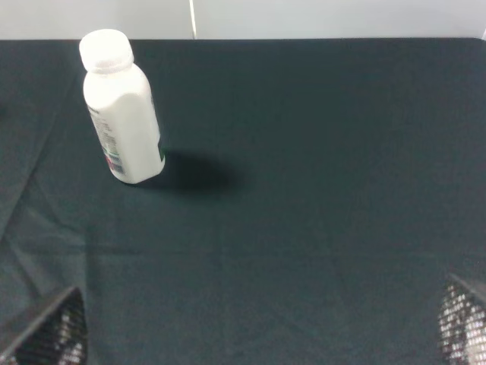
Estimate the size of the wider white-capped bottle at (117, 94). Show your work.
Real size ≈ 15.3 cm
Opposite edges: (95, 31), (147, 178)
Size in the image = sqrt((147 - 95)^2 + (178 - 31)^2) = 156 px
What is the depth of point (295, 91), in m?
0.59
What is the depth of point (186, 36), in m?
0.69
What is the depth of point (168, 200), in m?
0.47
